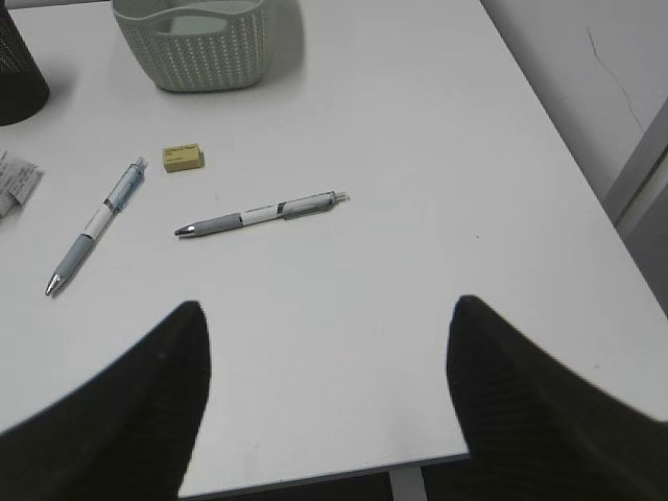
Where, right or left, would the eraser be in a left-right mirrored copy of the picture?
right

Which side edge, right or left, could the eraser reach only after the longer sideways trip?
right

